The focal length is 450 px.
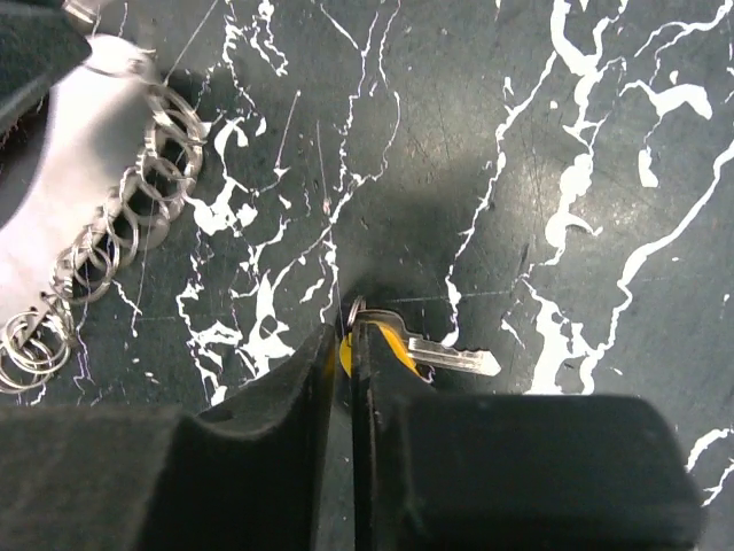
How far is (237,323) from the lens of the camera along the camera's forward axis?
16.9cm

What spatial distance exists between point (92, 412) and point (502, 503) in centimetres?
3.0

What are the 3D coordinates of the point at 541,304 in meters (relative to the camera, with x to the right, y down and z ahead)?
(0.056, 0.008, 0.145)

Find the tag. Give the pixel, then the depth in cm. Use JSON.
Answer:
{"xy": [70, 172], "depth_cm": 17.1}

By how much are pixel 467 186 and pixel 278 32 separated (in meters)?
0.08

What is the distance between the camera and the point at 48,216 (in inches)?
6.87

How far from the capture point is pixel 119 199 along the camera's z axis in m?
0.17

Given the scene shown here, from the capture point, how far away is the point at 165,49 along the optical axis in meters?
0.16

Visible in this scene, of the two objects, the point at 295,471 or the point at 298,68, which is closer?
the point at 295,471

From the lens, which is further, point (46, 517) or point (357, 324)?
point (357, 324)

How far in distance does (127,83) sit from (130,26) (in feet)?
0.06

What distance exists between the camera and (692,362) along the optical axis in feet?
0.46

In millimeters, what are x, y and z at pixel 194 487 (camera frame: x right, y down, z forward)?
(-16, 19, 42)

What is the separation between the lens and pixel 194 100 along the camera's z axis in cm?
15.7

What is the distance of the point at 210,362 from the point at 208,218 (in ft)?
0.18

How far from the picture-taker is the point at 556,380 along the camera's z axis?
148 millimetres

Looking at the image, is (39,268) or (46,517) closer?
(46,517)

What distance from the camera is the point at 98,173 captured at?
17.0 centimetres
